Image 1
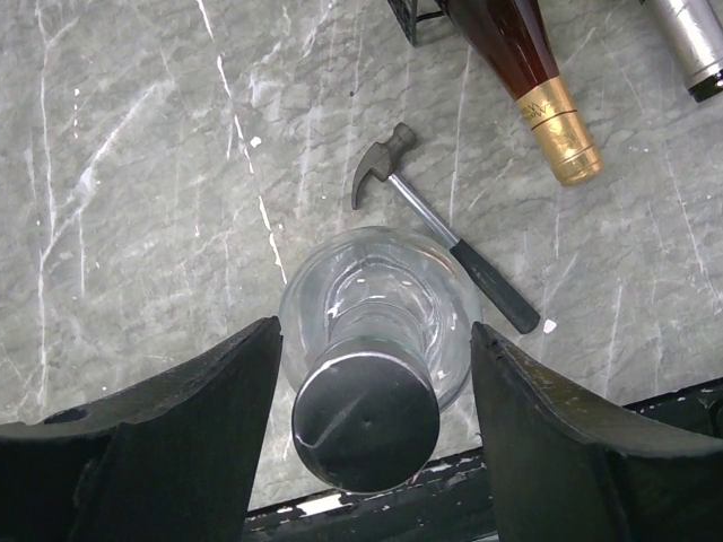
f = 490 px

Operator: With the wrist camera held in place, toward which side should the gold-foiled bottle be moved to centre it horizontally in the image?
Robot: Left
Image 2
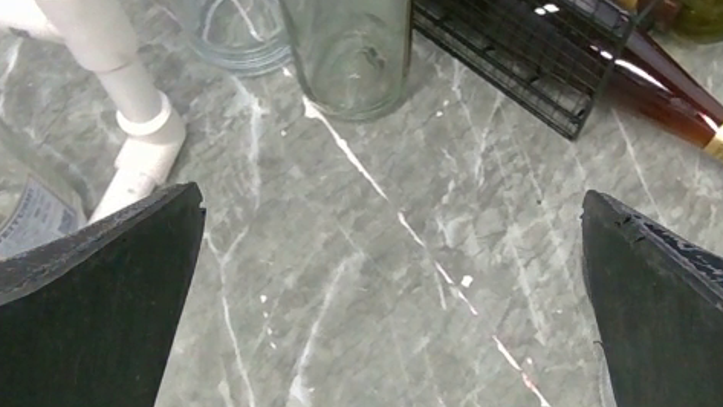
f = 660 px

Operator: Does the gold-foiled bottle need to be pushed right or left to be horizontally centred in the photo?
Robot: Left
